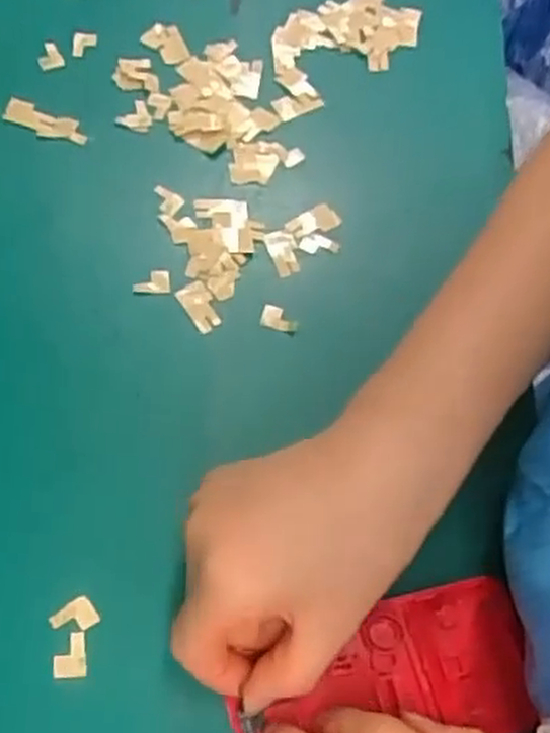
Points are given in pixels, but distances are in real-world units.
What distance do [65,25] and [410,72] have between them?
7.83 inches

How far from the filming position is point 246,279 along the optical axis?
408mm

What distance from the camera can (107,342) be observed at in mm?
387

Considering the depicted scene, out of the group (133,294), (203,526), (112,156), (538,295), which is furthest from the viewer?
(112,156)

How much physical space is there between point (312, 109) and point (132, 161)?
10.8cm

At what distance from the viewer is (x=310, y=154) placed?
45.9 centimetres

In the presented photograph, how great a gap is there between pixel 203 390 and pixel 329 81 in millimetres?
206

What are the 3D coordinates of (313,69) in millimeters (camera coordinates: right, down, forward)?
(19, -165, 489)

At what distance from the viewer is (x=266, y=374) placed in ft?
1.29

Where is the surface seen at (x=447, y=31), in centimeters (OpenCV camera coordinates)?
(9.8, -19.3, 52.0)

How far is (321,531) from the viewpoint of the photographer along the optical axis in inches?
10.98

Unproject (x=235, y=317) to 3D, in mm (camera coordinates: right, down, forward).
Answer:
(-20, -23, 398)

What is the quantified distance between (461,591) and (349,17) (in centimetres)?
34.2

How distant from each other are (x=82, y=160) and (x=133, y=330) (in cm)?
10.6

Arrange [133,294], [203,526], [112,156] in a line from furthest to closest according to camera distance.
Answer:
[112,156]
[133,294]
[203,526]

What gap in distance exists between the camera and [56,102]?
17.78 inches

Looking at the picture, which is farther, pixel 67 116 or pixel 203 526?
pixel 67 116

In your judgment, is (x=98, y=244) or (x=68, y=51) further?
(x=68, y=51)

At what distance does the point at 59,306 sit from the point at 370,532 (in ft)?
0.64

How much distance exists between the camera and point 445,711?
312mm

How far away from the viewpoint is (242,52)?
487 mm

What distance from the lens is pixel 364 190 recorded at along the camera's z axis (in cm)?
45.0

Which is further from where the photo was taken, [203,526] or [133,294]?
[133,294]
